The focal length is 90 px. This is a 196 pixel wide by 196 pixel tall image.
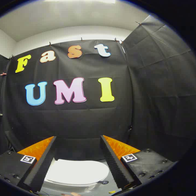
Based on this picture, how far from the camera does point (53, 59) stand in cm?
100.9

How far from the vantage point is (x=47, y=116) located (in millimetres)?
875

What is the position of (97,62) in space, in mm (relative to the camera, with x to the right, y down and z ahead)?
(14, -517, 1067)

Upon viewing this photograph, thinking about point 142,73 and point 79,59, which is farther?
point 79,59

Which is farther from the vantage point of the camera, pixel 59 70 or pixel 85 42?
pixel 85 42

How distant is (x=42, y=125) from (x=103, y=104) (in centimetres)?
76.4

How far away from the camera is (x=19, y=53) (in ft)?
3.192

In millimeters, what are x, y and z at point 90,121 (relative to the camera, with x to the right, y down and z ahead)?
(-80, 294, 928)

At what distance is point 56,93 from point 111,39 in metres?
1.364

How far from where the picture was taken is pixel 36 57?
3.214 feet

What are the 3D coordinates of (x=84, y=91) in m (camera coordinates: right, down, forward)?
(-0.144, -0.082, 0.977)

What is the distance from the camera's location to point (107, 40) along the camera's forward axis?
117.4cm

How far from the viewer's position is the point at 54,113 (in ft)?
2.929

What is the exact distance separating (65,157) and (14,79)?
1.495 m

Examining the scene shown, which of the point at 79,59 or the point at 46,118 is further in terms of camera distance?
the point at 79,59

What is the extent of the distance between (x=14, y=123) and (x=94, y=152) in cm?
120.0

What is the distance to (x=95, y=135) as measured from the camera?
918 millimetres

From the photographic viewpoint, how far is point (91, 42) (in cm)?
112.9

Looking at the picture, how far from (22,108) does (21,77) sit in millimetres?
530

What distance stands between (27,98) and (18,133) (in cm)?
61.6

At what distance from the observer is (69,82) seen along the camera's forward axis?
3.206ft
